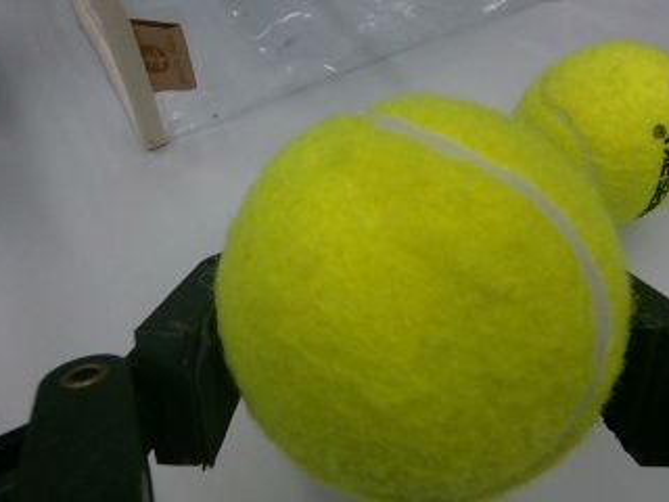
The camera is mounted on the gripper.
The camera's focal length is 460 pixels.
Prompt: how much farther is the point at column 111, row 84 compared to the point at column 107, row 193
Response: ~0.034 metres

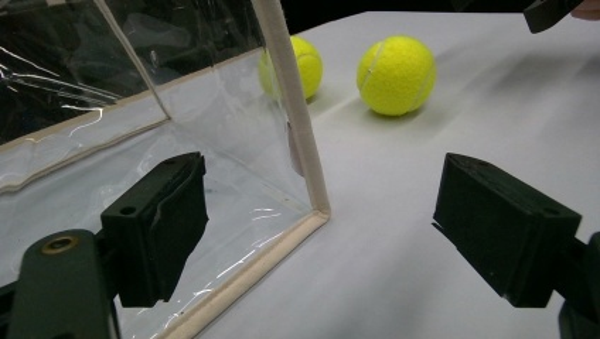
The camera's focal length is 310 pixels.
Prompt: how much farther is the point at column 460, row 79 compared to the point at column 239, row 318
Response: ~0.187 metres

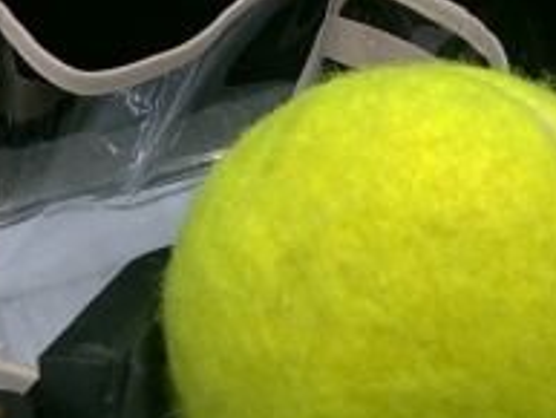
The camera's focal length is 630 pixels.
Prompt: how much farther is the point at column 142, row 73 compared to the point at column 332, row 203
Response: ~0.215 metres

